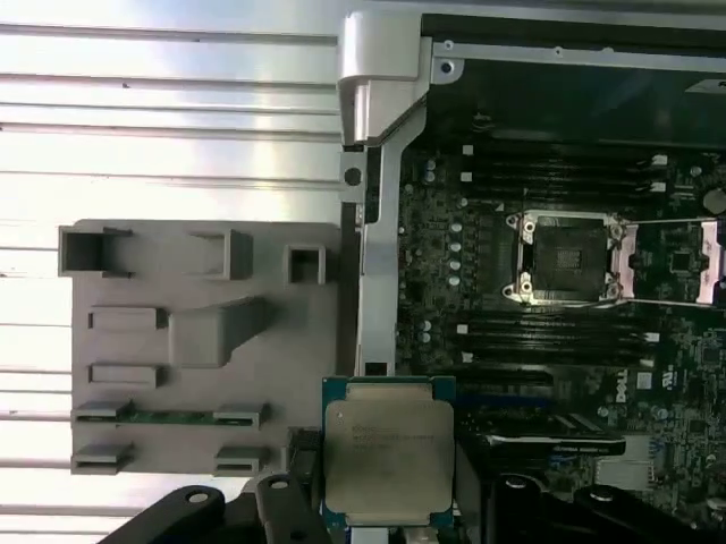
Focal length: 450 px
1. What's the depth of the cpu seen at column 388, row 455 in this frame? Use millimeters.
146 millimetres
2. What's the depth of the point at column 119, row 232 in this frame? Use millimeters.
349 millimetres
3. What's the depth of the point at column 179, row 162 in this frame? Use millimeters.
365 millimetres
